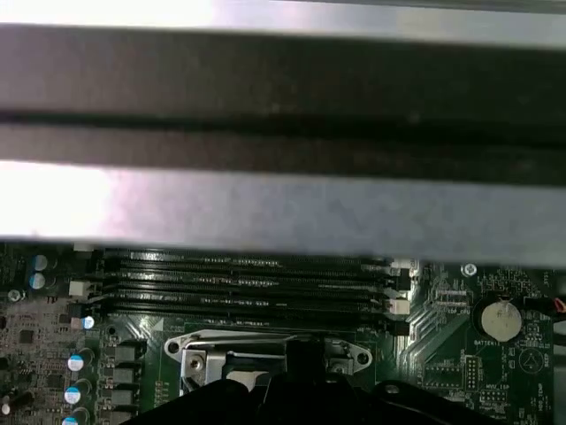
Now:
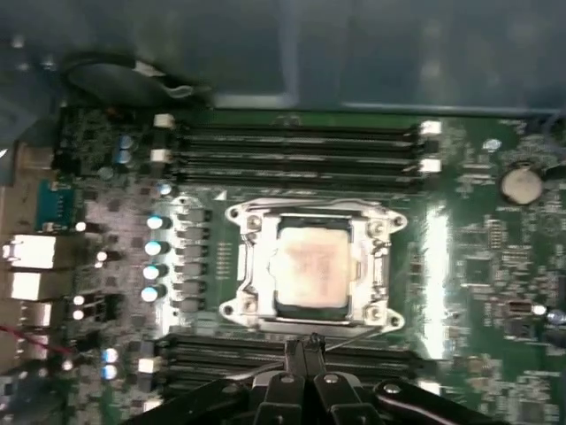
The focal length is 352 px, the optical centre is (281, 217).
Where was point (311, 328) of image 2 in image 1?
out of view
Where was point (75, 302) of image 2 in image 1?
out of view
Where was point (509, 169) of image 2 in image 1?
[487, 298]
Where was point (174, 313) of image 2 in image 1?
out of view
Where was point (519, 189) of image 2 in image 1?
[498, 325]
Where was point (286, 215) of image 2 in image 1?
[234, 354]
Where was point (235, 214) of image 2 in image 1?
[174, 348]
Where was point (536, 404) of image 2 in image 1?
out of view
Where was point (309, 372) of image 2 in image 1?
on the gripper
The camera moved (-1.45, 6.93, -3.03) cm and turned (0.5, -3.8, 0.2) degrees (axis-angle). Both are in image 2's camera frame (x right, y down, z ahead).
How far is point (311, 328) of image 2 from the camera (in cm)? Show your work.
Same point in image 1: out of view, so can't triangulate
Depth ≈ 19.8 cm
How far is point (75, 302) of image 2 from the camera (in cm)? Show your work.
Same point in image 1: out of view, so can't triangulate
Depth ≈ 19.9 cm
